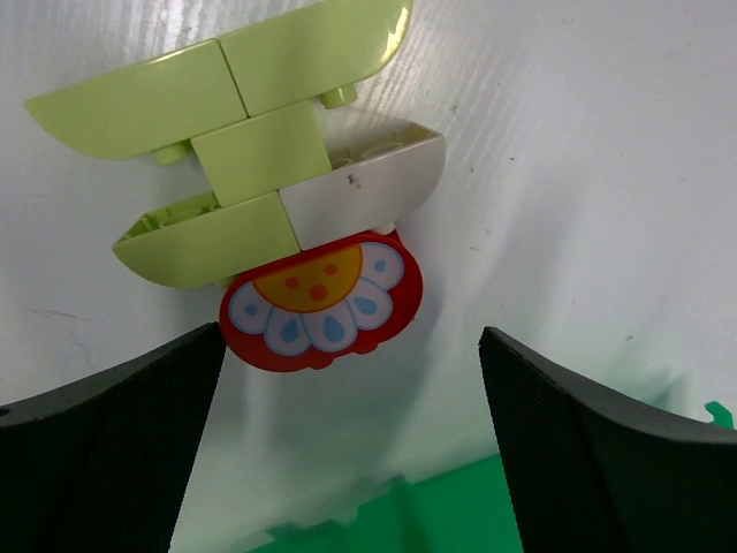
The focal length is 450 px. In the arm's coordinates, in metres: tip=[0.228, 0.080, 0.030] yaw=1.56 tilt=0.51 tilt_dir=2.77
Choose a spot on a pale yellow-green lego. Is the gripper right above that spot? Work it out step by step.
Pale yellow-green lego: at (270, 152)
Where the gripper would land: (349, 333)
Gap right in the picture: about -0.022 m
Gap up in the picture: about 0.059 m
Picture right, in the arm's axes = (cos(yaw), sin(yaw)) = (cos(1.56), sin(1.56)) = (0.011, 1.000)
Picture up, in the arm's axes = (-sin(yaw), cos(yaw)) = (-1.000, 0.011)
Move = gap right * picture right + gap up * picture up = -0.022 * (0.011, 1.000) + 0.059 * (-1.000, 0.011) = (-0.059, -0.021) m
Goal = tip + move = (0.228, 0.080) + (-0.059, -0.021) = (0.169, 0.059) m
Length of the move = sqrt((-0.059)^2 + (-0.021)^2) = 0.063 m
Lined up (within 0.02 m)? 0.063 >= 0.02, so no
